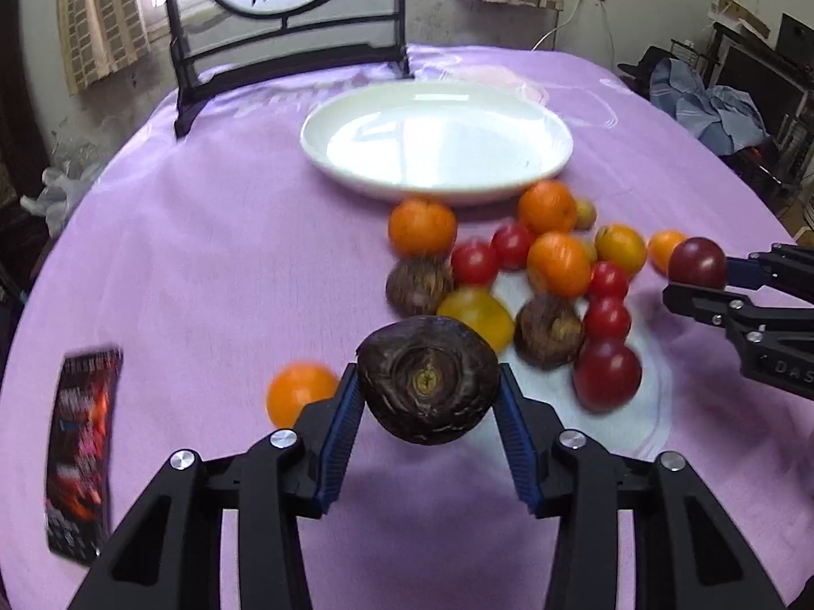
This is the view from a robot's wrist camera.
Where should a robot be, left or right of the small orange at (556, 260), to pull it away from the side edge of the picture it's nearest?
left

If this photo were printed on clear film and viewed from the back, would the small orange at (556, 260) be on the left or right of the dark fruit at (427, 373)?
left

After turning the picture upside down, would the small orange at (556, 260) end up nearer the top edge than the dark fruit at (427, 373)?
no

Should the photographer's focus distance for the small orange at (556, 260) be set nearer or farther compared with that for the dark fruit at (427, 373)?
farther

